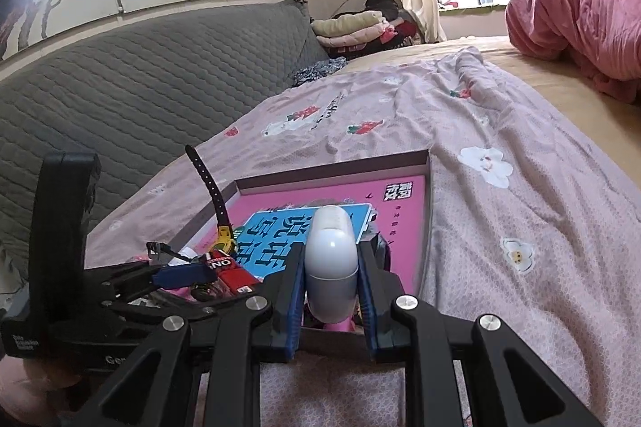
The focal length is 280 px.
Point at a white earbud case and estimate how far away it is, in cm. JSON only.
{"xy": [330, 237], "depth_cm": 10.7}
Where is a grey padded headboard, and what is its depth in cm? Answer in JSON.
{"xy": [110, 107], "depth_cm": 62.0}
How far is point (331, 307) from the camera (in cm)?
10.6
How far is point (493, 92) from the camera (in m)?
0.41
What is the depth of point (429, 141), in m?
0.40
